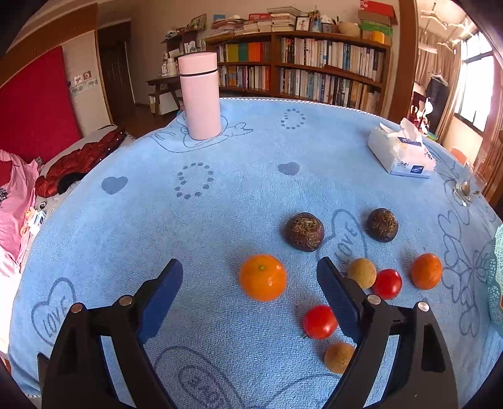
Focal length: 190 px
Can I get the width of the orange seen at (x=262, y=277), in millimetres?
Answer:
35 millimetres
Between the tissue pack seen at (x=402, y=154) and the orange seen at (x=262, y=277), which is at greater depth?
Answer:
the tissue pack
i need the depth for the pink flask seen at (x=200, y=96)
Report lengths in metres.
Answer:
0.273 metres
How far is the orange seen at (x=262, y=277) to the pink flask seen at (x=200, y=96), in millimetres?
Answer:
288 millimetres
